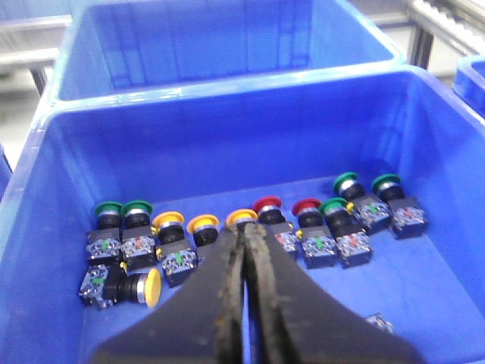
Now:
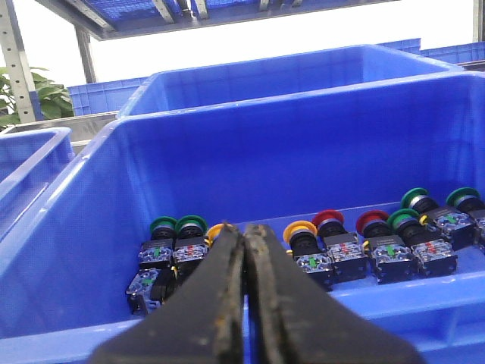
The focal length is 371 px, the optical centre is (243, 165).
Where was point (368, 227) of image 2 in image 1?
[302, 215]
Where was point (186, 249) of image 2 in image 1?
[133, 242]
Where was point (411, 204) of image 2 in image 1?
[342, 188]
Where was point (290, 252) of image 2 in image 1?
hidden
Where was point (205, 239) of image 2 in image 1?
[152, 227]
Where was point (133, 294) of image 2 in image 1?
[86, 295]
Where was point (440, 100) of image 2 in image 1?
[380, 93]
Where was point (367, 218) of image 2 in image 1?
[302, 206]
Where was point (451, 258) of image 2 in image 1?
[368, 252]
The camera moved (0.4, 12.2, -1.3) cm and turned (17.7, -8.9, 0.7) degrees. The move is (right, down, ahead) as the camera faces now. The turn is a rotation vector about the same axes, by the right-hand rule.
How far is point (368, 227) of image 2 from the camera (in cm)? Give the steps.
In image 1: (302, 215)
Lens distortion: small
Corrected for the turn = (302, 215) rotated by (-17.7, 8.9, -0.7) degrees = (374, 345)
Disparity in y = 345 - 227 = 118 px
Pixels from centre = 345 - 165 = 180 px
Depth = (focal length · move down - pixels from centre · move ahead) / disparity = (371 · 12.2 - 180 · (-1.3)) / 118 = (4526.2 - (-234)) / 118 = 4760.2 / 118 = 40.3 cm
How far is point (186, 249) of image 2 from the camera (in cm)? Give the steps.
In image 1: (133, 242)
Lens distortion: small
Corrected for the turn = (133, 242) rotated by (-17.7, 8.9, -0.7) degrees = (186, 370)
Disparity in y = 370 - 249 = 121 px
Pixels from centre = 370 - 165 = 205 px
Depth = (focal length · move down - pixels from centre · move ahead) / disparity = (371 · 12.2 - 205 · (-1.3)) / 121 = (4526.2 - (-266.5)) / 121 = 4792.7 / 121 = 39.6 cm
